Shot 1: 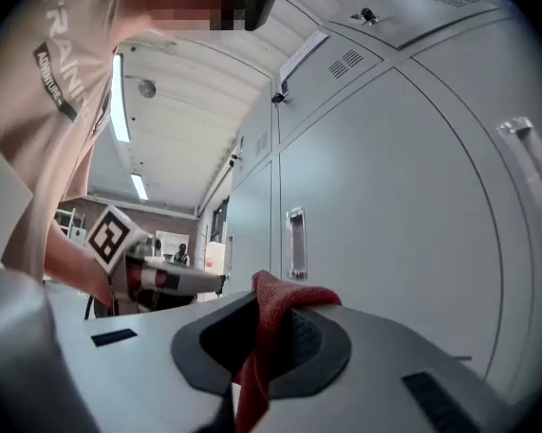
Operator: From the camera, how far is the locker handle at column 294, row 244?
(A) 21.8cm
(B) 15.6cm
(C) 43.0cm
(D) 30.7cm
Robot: (A) 21.8cm
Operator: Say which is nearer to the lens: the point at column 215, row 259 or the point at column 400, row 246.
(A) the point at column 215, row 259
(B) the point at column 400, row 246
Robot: (B) the point at column 400, row 246
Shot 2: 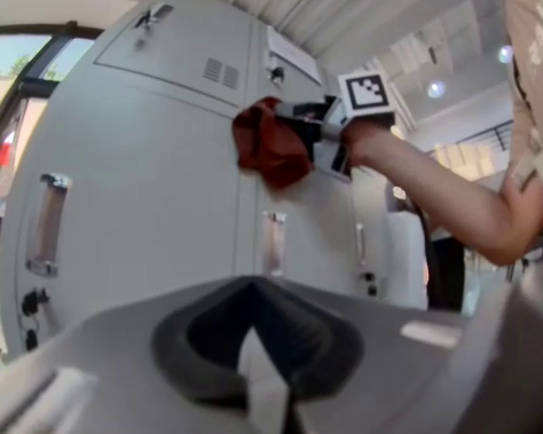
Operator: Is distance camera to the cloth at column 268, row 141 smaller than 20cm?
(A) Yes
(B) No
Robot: (B) No
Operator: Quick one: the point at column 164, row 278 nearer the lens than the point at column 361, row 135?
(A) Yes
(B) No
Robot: (A) Yes
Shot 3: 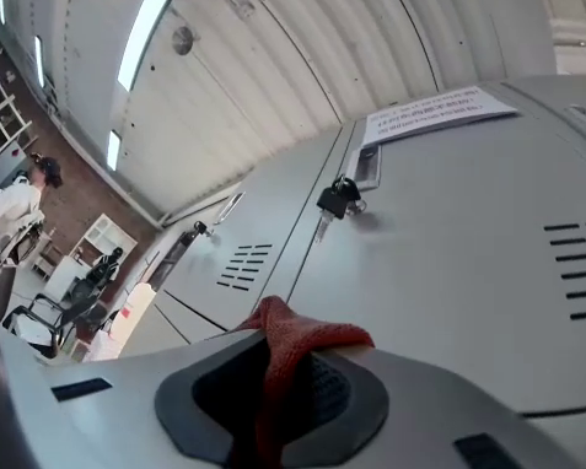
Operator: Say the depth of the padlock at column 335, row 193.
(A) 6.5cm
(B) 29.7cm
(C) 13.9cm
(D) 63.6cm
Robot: (C) 13.9cm
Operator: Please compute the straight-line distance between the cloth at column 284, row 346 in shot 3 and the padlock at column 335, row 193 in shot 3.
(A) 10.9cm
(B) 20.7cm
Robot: (A) 10.9cm
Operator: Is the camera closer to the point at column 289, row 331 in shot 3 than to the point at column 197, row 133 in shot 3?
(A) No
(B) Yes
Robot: (B) Yes
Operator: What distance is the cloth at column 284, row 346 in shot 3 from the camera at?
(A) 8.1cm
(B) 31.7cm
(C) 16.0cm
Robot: (A) 8.1cm
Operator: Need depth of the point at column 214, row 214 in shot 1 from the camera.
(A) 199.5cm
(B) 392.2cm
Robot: (B) 392.2cm
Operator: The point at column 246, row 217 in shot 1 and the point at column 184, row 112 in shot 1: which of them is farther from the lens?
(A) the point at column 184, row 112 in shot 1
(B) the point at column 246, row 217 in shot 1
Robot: (A) the point at column 184, row 112 in shot 1
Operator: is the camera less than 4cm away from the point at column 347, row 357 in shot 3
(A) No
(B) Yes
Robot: (A) No
